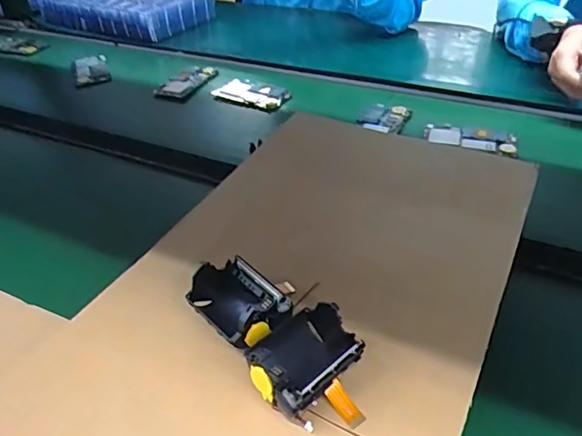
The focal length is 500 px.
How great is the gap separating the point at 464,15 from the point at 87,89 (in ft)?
2.43

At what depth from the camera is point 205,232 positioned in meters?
0.47

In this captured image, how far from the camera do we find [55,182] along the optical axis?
0.76 metres

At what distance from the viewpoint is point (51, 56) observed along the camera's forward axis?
0.90 meters

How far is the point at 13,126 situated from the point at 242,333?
520 mm

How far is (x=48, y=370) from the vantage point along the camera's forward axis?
0.39 m

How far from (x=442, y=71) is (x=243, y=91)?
327mm

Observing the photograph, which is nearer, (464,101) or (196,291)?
(196,291)

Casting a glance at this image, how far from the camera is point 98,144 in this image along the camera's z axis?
0.69 m

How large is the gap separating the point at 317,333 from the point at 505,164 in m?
0.30

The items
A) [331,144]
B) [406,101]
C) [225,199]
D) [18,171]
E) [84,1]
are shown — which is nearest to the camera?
[225,199]

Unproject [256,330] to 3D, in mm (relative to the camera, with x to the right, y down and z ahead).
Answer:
(-25, 80, 355)

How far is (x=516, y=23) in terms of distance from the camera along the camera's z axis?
0.84 m

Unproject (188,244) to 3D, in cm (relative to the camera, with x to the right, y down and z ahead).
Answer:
(-9.2, 2.3, 45.1)

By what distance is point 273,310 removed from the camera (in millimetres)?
359

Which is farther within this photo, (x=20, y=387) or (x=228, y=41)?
(x=228, y=41)

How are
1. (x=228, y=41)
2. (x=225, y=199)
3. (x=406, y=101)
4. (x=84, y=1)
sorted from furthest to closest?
(x=228, y=41), (x=84, y=1), (x=406, y=101), (x=225, y=199)

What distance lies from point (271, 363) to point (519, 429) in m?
0.21

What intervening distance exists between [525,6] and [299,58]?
1.555 feet

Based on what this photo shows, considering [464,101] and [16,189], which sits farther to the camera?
[464,101]

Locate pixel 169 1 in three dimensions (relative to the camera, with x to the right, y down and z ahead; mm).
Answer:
(-234, -416, 963)

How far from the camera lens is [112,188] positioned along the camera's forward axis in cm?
84.1

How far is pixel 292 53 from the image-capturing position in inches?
44.41
